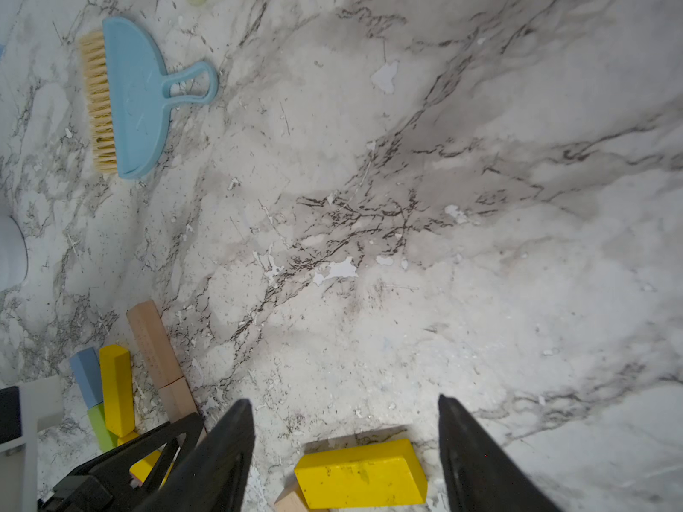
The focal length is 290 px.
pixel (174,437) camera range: 0.250 m
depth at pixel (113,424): 0.313 m
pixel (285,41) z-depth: 0.180 m
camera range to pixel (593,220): 0.131 m
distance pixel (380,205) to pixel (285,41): 0.115 m
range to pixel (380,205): 0.170 m
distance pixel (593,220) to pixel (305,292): 0.160 m
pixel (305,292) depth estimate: 0.201 m
